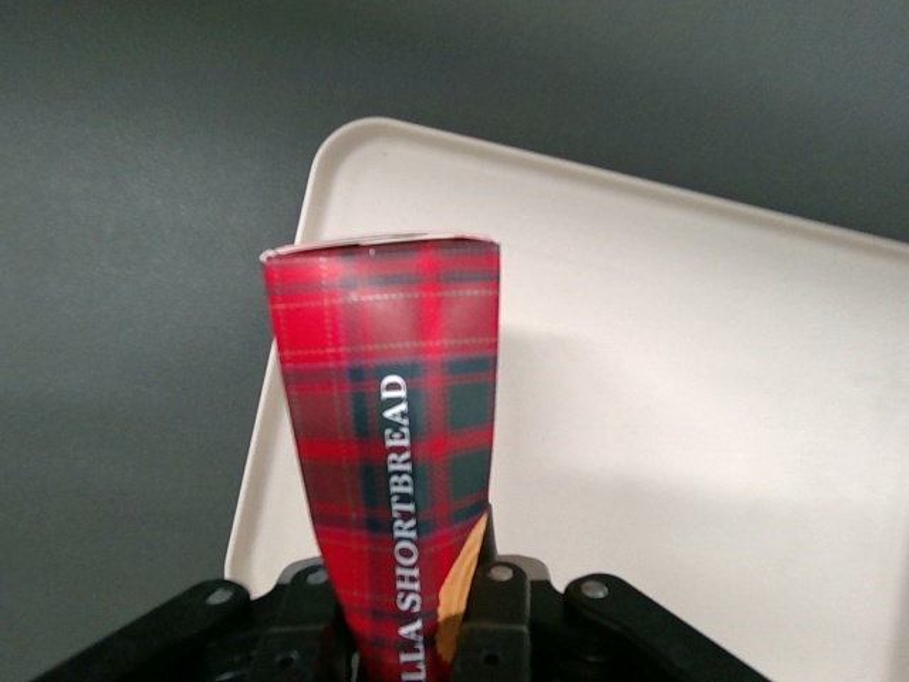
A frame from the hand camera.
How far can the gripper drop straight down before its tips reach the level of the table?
12.5 centimetres

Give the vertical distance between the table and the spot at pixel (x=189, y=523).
0.0 centimetres

